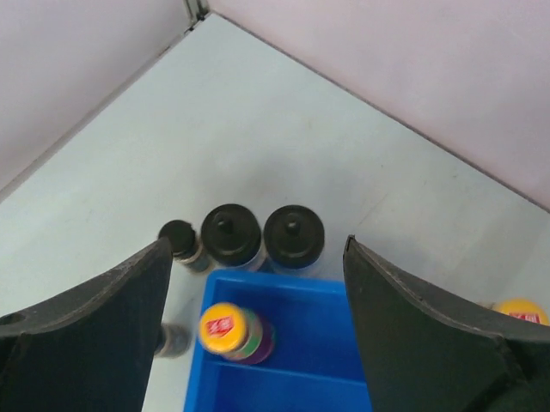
Operator: Could you work out the distance between point <427, 318> and the tray at pixel <296, 330>? (in millimeters)
Robot: 376
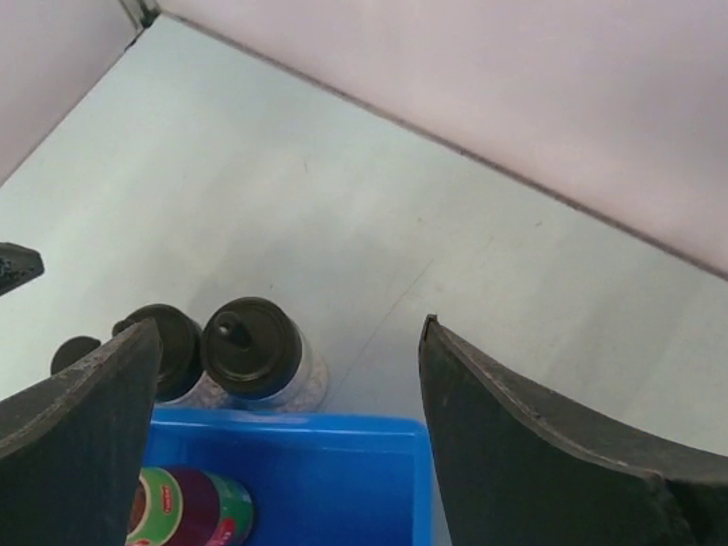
Operator: Could you work out the distance between point <191, 55> and the black-lidded jars at pixel <256, 349>? (in millimeters)
Robot: 406
